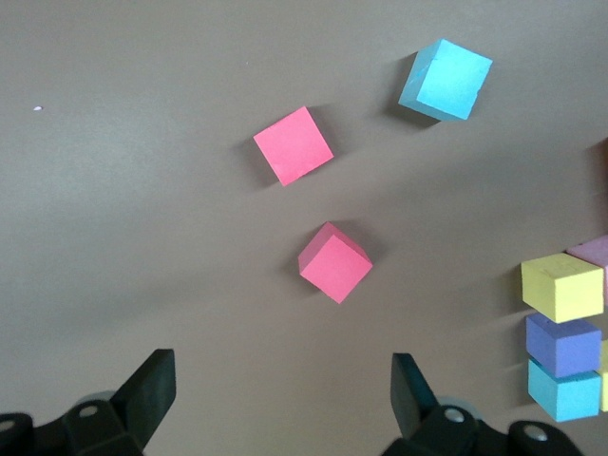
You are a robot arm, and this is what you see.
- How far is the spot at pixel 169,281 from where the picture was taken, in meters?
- Close to 0.464 meters.
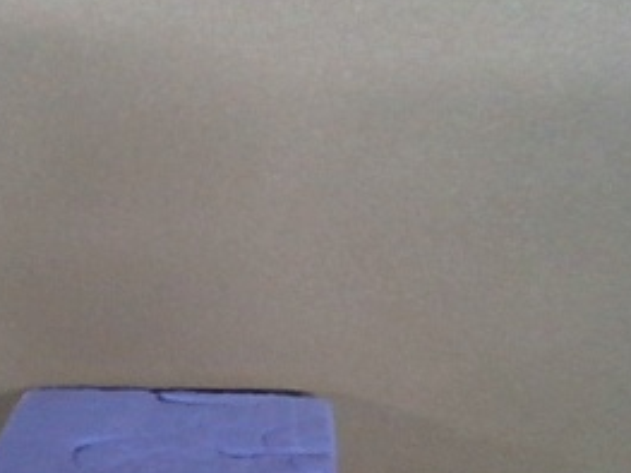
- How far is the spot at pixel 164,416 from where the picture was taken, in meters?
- Close to 0.161 meters.
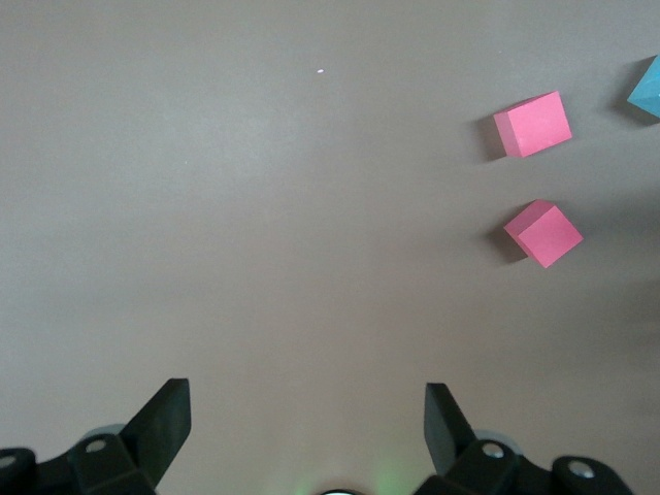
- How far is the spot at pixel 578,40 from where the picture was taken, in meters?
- Close to 0.503 meters.
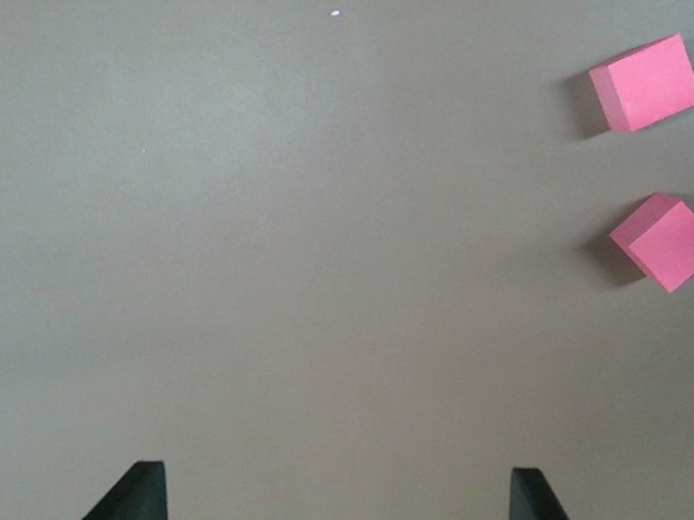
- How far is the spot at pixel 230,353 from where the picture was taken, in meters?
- Close to 0.641 meters.
